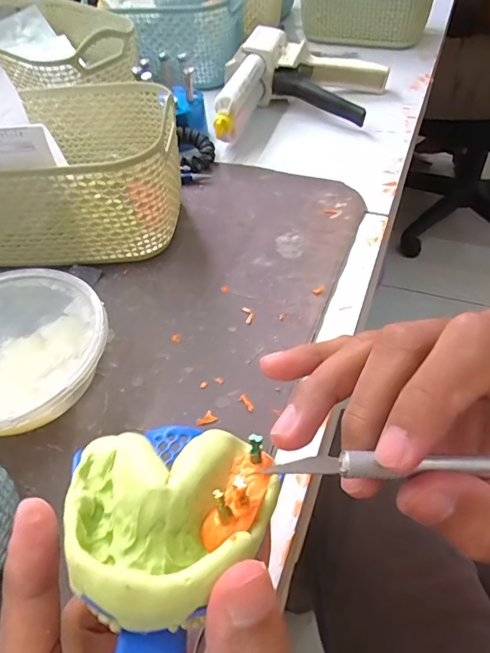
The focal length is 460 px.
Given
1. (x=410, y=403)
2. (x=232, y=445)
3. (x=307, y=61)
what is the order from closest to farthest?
(x=410, y=403) → (x=232, y=445) → (x=307, y=61)

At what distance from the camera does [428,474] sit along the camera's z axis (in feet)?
0.441

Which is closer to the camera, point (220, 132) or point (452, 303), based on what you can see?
point (220, 132)

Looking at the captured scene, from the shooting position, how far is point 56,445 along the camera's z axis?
9.63 inches

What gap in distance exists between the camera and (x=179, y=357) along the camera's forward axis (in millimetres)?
277

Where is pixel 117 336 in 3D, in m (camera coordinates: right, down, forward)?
(-0.081, 0.007, 0.291)

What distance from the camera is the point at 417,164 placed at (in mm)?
1654

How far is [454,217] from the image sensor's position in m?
1.443

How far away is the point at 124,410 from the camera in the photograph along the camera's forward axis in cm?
25.9

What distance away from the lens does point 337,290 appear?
311 mm

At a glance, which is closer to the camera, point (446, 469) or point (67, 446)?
point (446, 469)

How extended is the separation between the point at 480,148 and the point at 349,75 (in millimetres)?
873

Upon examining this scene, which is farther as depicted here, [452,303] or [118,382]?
[452,303]

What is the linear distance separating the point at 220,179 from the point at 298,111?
13.2 centimetres

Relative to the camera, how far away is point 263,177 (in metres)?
0.397

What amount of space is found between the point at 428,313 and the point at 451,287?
11.3cm

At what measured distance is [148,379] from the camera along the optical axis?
27.1 cm

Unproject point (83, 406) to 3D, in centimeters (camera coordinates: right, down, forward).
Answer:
(-9.1, 4.5, 26.0)

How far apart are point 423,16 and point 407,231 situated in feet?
2.972

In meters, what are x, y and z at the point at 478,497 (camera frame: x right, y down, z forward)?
(0.067, 0.049, 0.131)

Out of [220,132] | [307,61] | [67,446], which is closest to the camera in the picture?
[67,446]

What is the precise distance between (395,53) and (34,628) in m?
0.641

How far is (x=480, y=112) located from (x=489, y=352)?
131.6 cm
